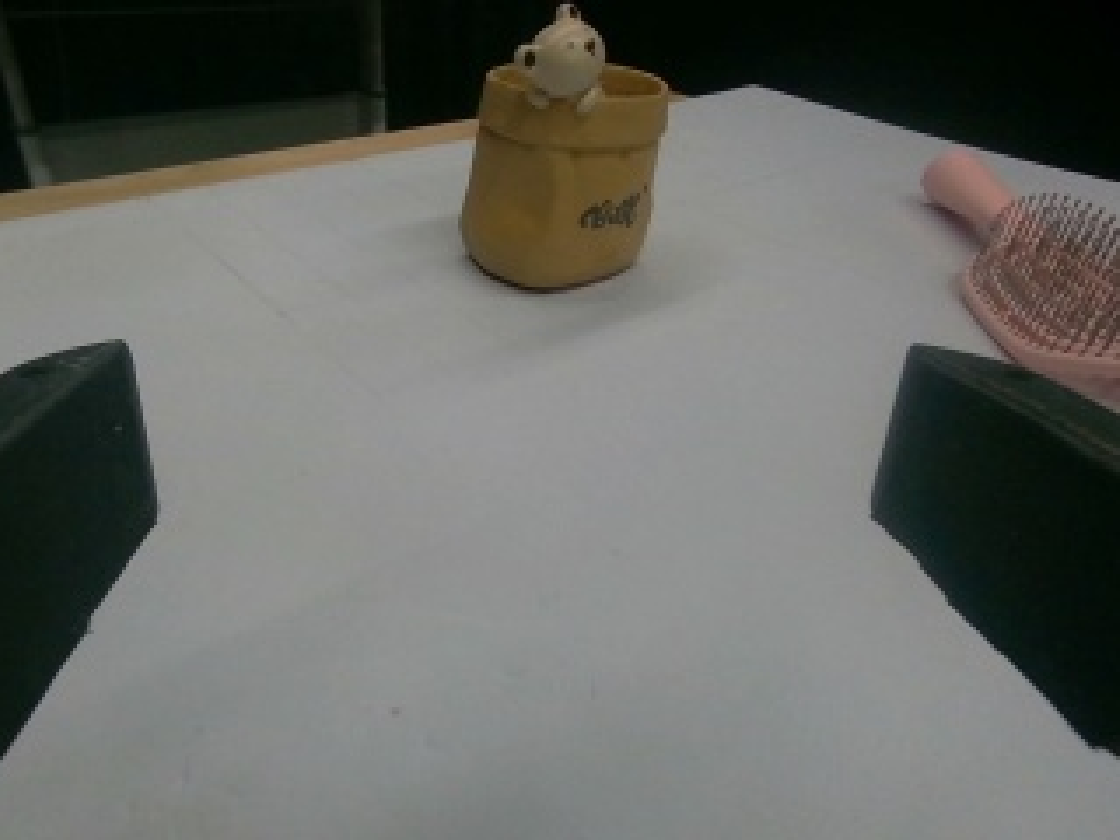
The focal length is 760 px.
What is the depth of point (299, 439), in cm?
23.3
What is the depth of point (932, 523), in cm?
8.7
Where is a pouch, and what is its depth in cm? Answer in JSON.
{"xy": [565, 180], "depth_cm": 29.4}
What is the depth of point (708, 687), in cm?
16.8
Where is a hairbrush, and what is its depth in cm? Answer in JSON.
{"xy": [1086, 288], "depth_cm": 30.8}
